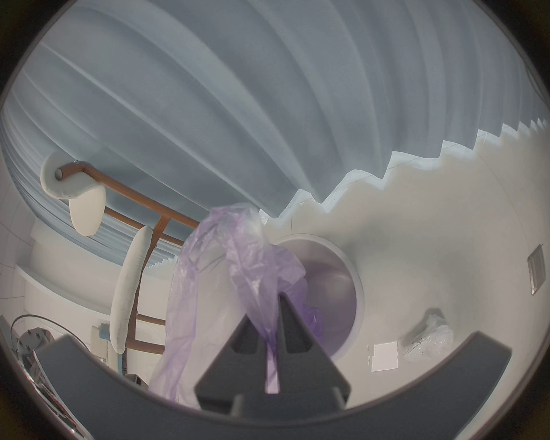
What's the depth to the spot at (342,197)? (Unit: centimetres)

50.4

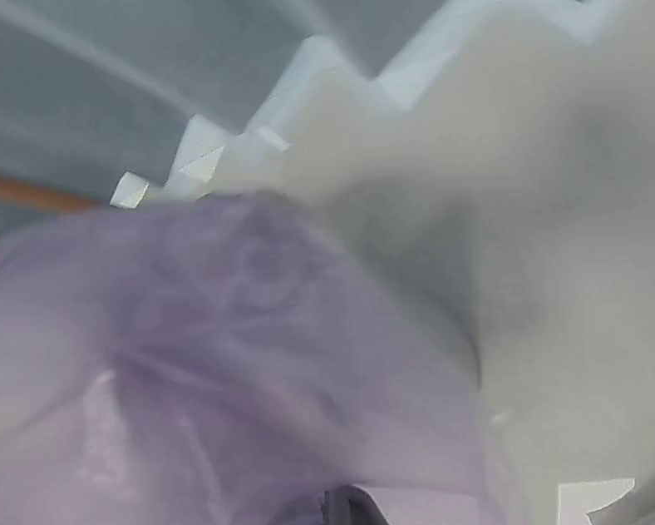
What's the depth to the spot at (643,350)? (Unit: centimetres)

28.8

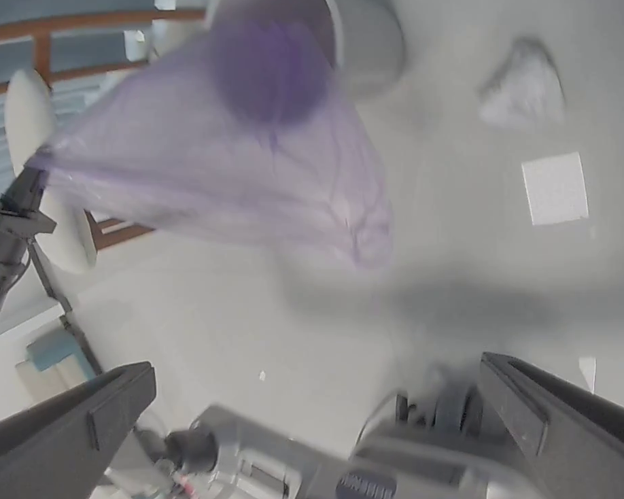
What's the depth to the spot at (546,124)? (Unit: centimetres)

42.7

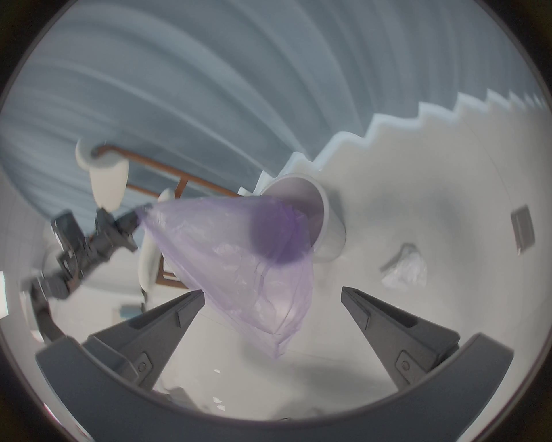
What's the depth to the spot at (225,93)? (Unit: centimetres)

37.8

